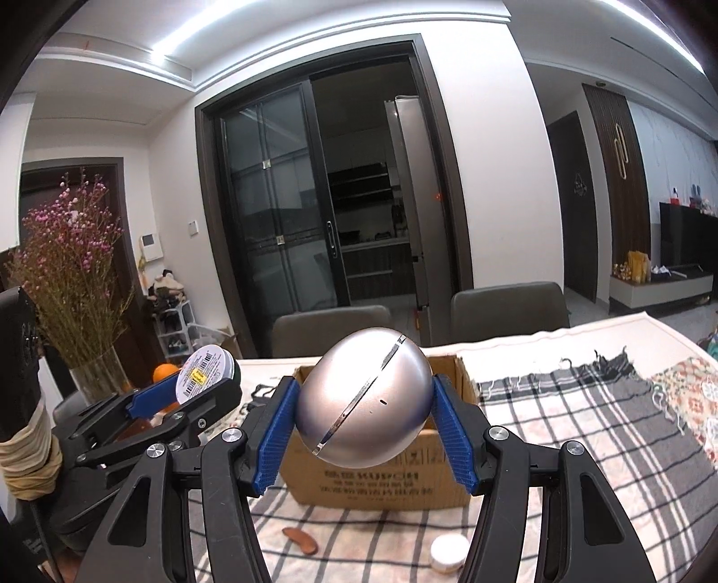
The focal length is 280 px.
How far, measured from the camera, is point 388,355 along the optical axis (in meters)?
0.107

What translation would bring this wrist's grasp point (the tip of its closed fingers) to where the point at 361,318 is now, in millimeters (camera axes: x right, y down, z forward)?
(-5, -11, 627)

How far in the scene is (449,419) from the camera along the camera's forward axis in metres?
0.087

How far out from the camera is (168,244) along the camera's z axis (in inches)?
65.16

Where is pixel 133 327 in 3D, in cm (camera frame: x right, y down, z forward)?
(-158.9, 12.7, 142.7)

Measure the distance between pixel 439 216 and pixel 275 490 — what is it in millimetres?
1595

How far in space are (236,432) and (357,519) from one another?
0.309 m

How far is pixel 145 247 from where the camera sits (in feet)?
4.989

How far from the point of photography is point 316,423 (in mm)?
96

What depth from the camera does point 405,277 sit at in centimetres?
345.6

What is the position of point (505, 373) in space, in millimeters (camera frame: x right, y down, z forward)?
(296, 136, 514)

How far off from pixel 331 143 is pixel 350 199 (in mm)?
841

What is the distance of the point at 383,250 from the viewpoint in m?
3.428

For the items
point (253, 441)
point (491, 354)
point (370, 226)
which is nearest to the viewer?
point (253, 441)

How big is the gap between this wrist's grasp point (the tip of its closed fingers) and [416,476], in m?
0.189

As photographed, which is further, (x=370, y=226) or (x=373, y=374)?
(x=370, y=226)

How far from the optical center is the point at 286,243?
164.7 centimetres

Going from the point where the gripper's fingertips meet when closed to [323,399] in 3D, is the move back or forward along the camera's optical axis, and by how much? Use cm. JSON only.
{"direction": "back", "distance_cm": 3.1}

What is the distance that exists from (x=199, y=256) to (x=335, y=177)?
7.517 feet

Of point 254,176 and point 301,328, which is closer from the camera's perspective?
point 301,328

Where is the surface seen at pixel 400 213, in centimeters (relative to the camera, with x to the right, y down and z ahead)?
(50.5, -128.4, 354.3)

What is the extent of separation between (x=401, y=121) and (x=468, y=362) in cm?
151.1

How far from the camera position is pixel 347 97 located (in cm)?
222.0

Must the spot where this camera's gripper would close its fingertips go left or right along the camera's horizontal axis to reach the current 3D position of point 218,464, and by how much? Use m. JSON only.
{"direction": "left", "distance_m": 0.041}

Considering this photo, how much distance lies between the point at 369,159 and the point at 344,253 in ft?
4.231

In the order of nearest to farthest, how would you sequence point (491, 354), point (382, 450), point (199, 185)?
point (382, 450)
point (491, 354)
point (199, 185)

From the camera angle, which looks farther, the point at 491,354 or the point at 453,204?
the point at 453,204
